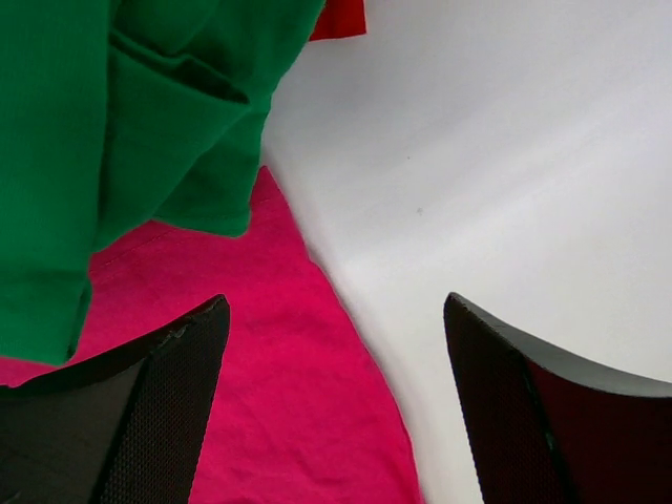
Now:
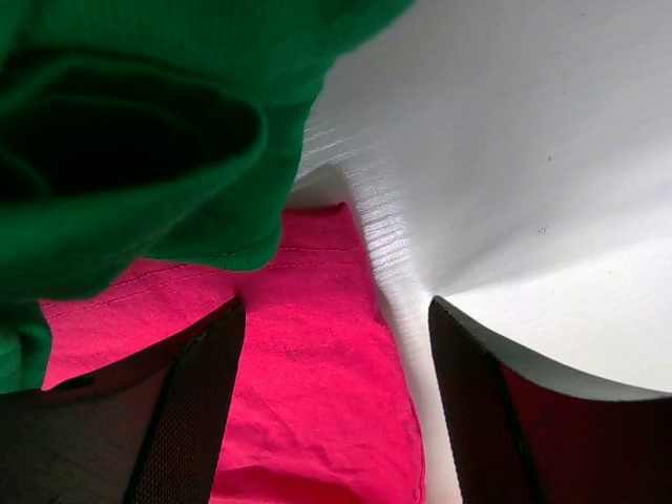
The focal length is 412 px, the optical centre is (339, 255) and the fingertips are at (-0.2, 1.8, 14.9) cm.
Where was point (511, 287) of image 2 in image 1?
[415, 260]
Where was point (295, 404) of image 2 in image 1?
[263, 391]
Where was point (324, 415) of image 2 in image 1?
[292, 402]
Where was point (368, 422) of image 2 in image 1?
[335, 406]
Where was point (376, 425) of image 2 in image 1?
[344, 409]
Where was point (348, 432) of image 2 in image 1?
[319, 423]
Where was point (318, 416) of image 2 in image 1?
[287, 404]
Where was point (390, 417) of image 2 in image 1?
[355, 395]
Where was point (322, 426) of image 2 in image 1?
[294, 419]
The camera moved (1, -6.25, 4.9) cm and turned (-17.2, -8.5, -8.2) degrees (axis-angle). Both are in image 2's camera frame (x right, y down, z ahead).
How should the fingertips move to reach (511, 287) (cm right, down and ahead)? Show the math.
Same point in image 1: (415, 260)
Lens distortion: small
Without the rotation = (415, 260) rotated by (17.2, 8.5, 8.2) degrees = (493, 147)
Disparity in y = 147 - 287 = -140 px
Pixels from centre = 147 - 255 = -108 px
Depth = (focal length · move down - pixels from centre · move ahead) / disparity = (412 · (-6.25) - (-108) · 4.9) / (-140) = (-2575 - (-529.2)) / (-140) = -2045.8 / (-140) = 14.6 cm
Right of the camera = (x - centre x) · depth / focal length = (511 - 339) · 14.6 / 412 = 6.1 cm
Down from the camera = (y - centre y) · depth / focal length = (287 - 255) · 14.6 / 412 = 1.1 cm
From the fingertips = (right, down, depth) - fingertips = (6.1, 1.1, 14.6) - (-0.2, 1.8, 14.9) = (6.3, -0.7, -0.3) cm
Is that point where the fingertips would close? no
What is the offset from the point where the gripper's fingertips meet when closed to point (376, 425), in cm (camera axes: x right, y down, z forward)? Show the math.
Same point in image 1: (344, 409)
Lens distortion: small
Without the rotation = (344, 409) rotated by (17.2, 8.5, 8.2) degrees = (391, 283)
Disparity in y = 283 - 425 = -142 px
Pixels from centre = 283 - 255 = 28 px
Depth = (focal length · move down - pixels from centre · move ahead) / disparity = (412 · (-6.25) - 28 · 4.9) / (-142) = (-2575 - 137.2) / (-142) = -2712.2 / (-142) = 19.1 cm
Right of the camera = (x - centre x) · depth / focal length = (376 - 339) · 19.1 / 412 = 1.7 cm
Down from the camera = (y - centre y) · depth / focal length = (425 - 255) · 19.1 / 412 = 7.9 cm
From the fingertips = (right, down, depth) - fingertips = (1.7, 7.9, 19.1) - (-0.2, 1.8, 14.9) = (1.9, 6.1, 4.2) cm
Is that point where the fingertips would close? no
